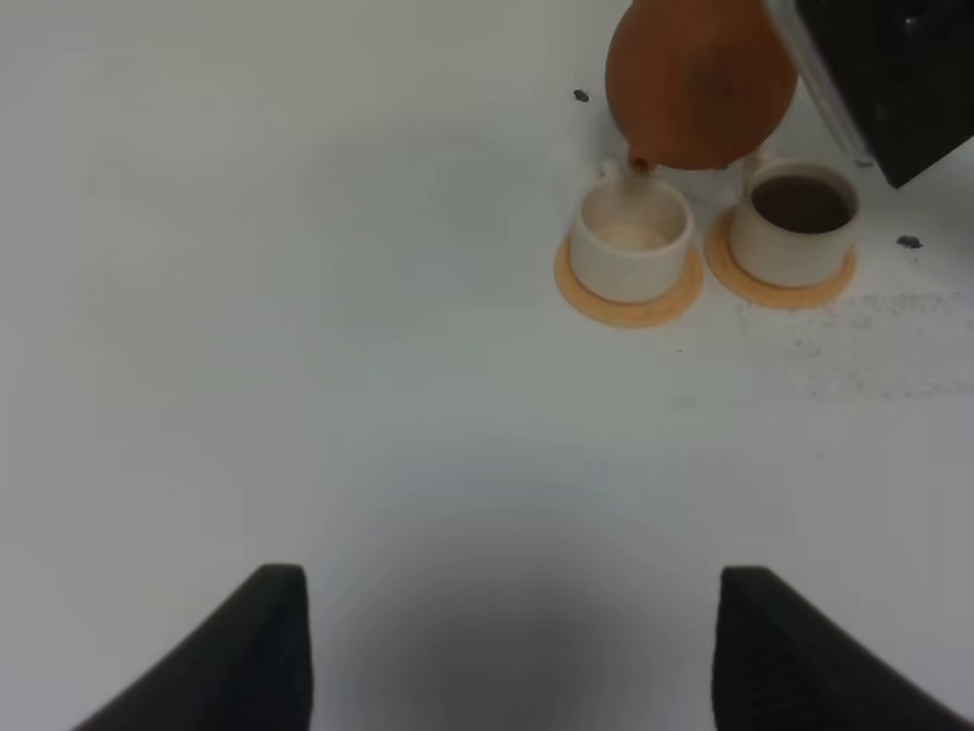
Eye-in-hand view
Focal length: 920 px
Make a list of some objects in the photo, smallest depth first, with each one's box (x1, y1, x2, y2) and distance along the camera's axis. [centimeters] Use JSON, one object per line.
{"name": "white cup", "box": [729, 157, 861, 288], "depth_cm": 43.4}
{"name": "round wooden coaster", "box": [555, 236, 703, 329], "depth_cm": 44.2}
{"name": "round wooden coaster", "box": [706, 209, 857, 311], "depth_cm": 46.0}
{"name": "white cup", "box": [571, 169, 695, 303], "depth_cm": 46.3}

